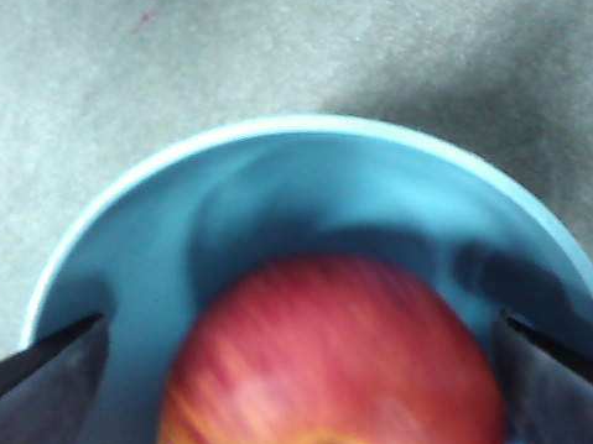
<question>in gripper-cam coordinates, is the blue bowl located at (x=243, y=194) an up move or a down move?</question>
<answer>Up</answer>
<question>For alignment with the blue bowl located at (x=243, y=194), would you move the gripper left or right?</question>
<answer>Left</answer>
